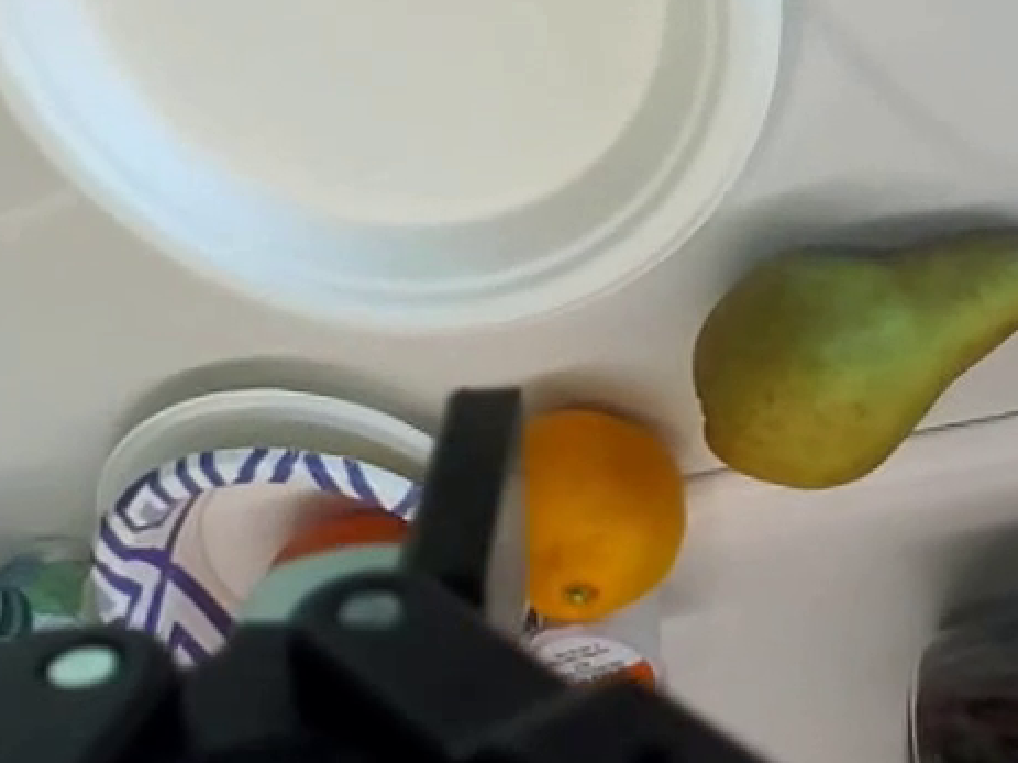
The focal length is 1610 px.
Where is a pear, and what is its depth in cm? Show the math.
Position in the image: (843, 328)
Edge pixels: (715, 452), (972, 231)
Size in pixels = √((972 − 715)² + (452 − 231)²) = 339 px
True size ≈ 9.6 cm
Distance from the camera = focal length × true size / size in pixels = 1610 × 9.6 / 339 = 45.6 cm
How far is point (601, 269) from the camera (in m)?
0.468
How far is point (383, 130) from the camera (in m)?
0.463
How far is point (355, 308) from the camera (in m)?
0.487
